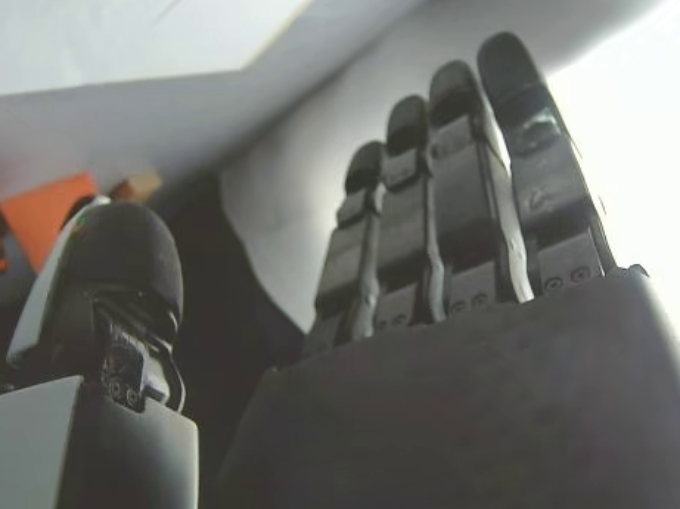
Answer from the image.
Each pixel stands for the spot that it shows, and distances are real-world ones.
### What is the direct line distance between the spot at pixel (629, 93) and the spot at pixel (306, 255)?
~0.333 m.

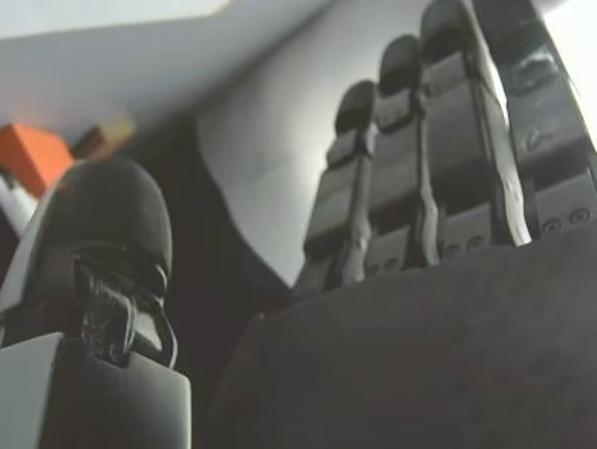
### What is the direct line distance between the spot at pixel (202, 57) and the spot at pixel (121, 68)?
~0.077 m.

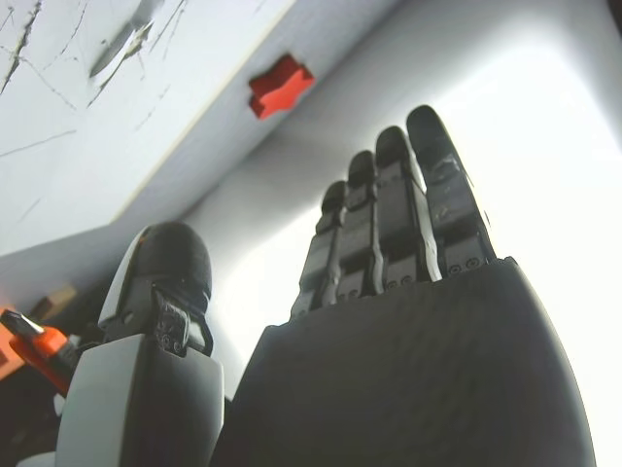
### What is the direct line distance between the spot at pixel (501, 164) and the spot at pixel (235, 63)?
~0.272 m.

